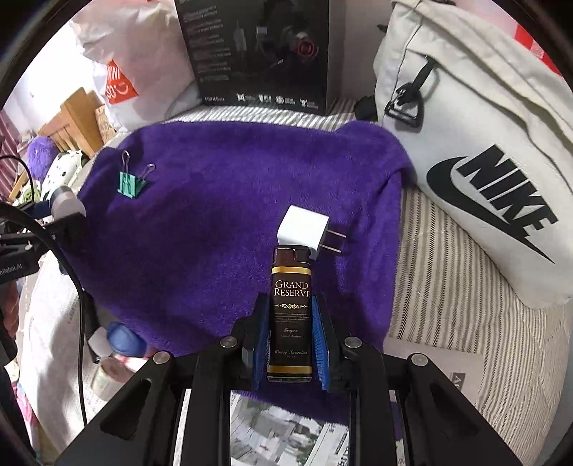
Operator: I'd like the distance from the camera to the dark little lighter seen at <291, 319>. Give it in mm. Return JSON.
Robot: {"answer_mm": 111}
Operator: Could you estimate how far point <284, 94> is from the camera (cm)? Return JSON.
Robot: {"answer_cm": 24.7}
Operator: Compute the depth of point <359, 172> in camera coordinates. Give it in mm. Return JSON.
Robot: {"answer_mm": 180}
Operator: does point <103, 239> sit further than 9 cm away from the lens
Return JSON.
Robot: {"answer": true}
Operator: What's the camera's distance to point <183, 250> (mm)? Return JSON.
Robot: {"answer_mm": 170}
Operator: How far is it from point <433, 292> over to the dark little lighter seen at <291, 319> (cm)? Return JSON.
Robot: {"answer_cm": 11.9}
